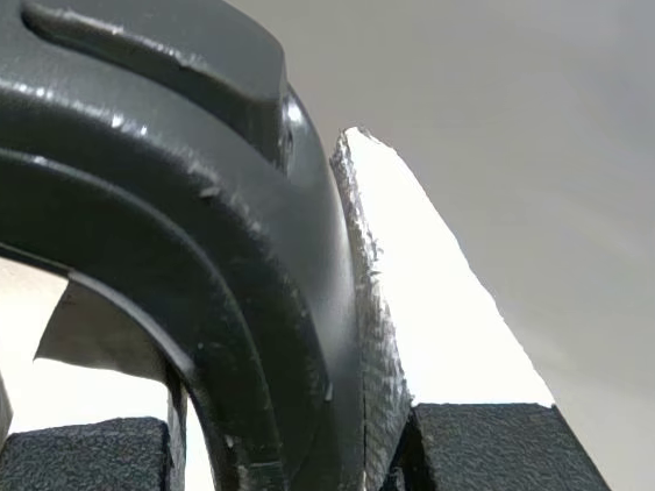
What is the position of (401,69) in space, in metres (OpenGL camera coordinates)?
(0.034, 0.085, -0.372)

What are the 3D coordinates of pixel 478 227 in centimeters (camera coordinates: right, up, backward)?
(7.0, 0.9, -38.1)

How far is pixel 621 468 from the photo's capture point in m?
0.388

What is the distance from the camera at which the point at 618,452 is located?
1.263ft

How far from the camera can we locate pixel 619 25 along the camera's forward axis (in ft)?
0.985

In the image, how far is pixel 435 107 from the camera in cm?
36.8

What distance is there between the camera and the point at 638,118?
1.021ft

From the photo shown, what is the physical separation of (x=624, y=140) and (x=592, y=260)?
57 millimetres

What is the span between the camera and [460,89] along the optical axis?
1.166 ft

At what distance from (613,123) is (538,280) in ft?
0.282

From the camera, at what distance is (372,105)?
392 mm

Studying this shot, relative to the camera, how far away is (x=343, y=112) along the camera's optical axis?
406 millimetres

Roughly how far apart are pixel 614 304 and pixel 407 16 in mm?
156

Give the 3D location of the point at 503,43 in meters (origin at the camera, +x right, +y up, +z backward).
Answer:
(0.072, 0.086, -0.333)

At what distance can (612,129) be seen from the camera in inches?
12.58
